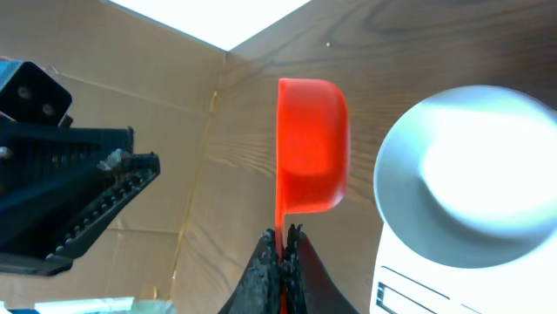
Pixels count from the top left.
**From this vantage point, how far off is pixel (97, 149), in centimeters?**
14.5 cm.

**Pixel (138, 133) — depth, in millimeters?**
805 mm.

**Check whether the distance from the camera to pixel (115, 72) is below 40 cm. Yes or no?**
No.

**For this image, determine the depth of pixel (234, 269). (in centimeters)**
56.8 cm.

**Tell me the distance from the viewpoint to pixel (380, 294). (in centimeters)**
27.6 cm.

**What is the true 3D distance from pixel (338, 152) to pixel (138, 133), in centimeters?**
82.2 cm.

